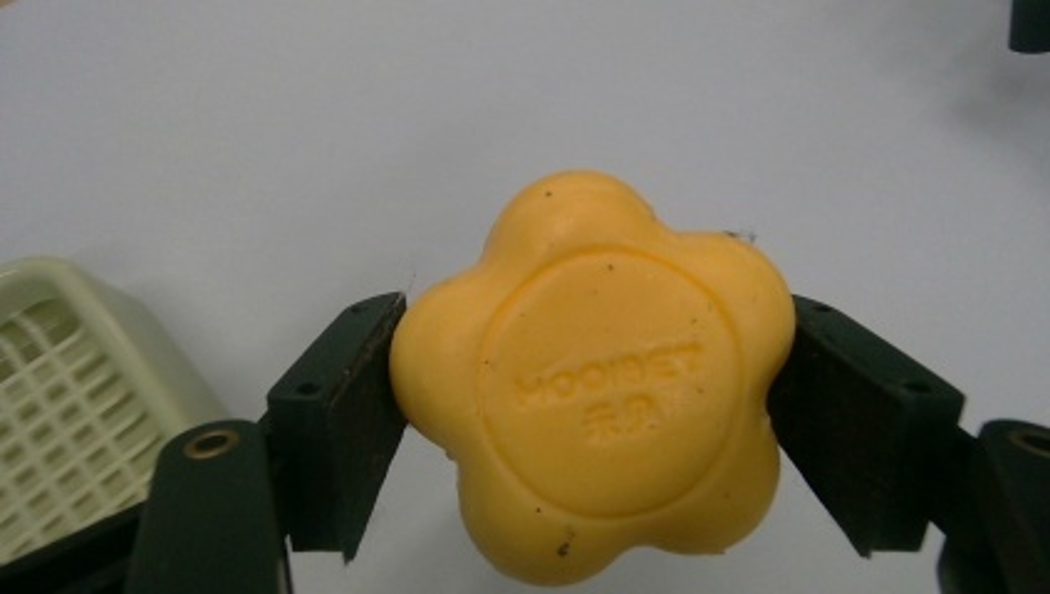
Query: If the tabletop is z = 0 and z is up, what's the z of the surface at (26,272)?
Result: approximately 30 millimeters
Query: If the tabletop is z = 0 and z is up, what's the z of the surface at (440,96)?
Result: approximately 0 millimeters
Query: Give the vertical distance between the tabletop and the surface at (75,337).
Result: approximately 18 millimeters
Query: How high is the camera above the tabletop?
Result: approximately 178 millimeters
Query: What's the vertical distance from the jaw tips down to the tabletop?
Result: approximately 72 millimeters
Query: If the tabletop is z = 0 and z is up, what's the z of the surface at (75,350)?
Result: approximately 18 millimeters
